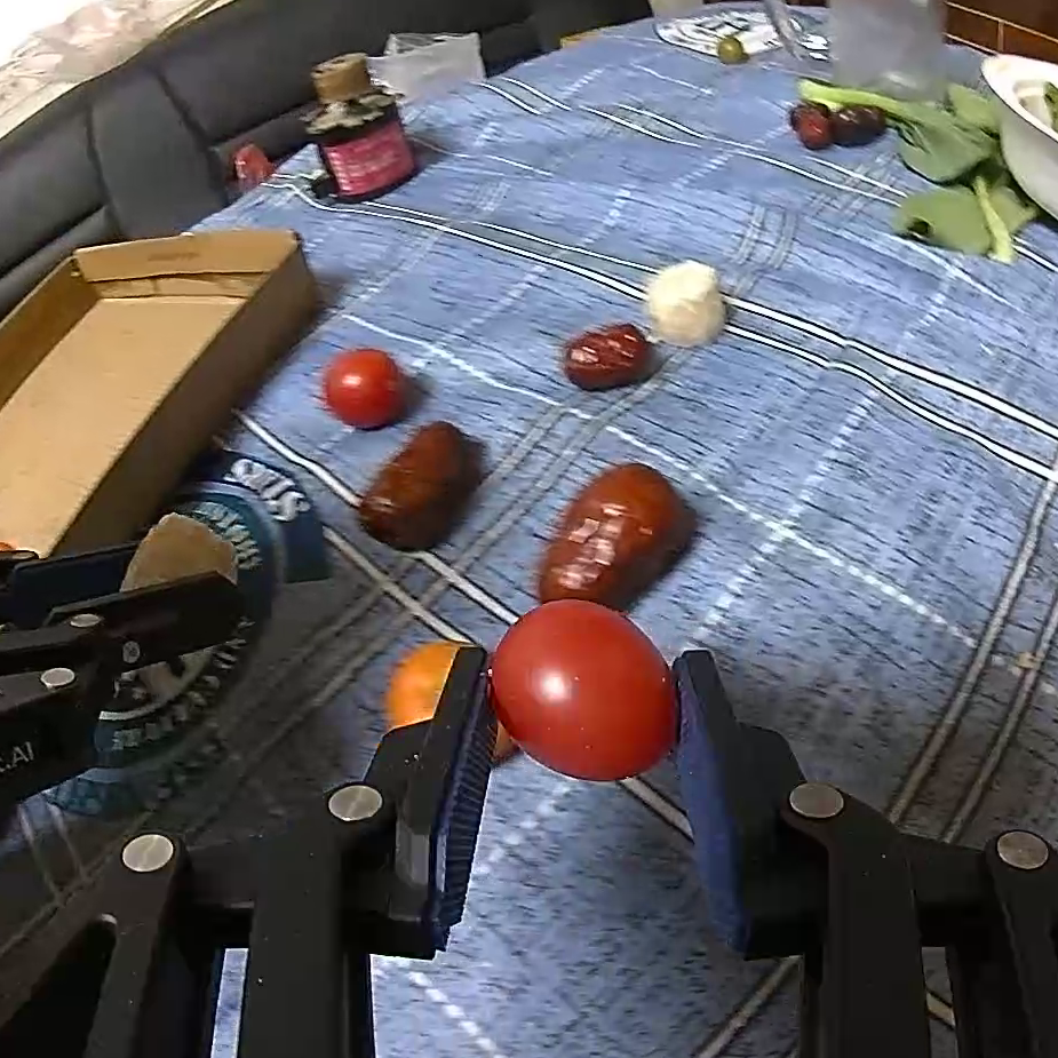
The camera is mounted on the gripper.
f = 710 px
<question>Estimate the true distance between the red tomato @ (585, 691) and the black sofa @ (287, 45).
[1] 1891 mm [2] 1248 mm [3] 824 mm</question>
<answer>2</answer>
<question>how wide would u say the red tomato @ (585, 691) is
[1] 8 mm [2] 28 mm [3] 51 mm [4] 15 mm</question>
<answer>2</answer>
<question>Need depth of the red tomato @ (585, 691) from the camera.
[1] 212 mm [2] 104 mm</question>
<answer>2</answer>
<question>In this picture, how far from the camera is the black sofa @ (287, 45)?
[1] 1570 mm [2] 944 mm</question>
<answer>2</answer>
